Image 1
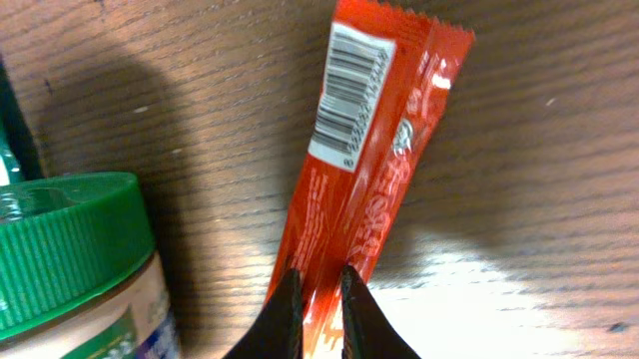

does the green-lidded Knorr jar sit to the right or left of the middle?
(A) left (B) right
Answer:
(A)
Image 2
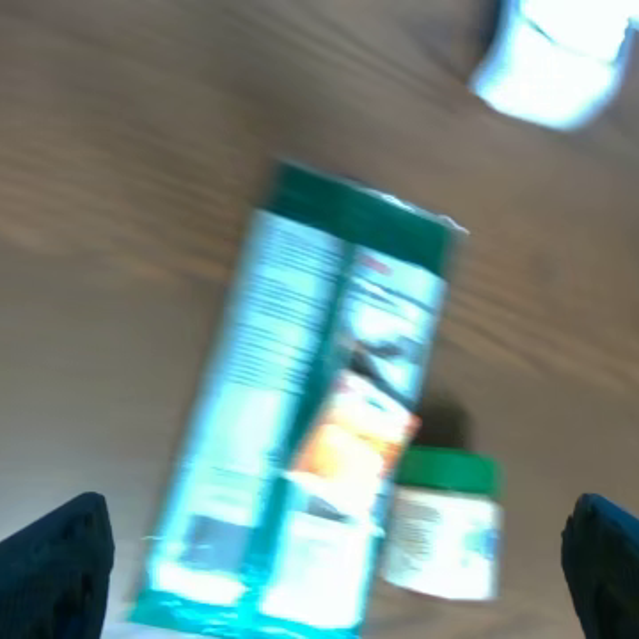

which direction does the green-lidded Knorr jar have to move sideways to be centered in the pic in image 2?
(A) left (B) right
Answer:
(A)
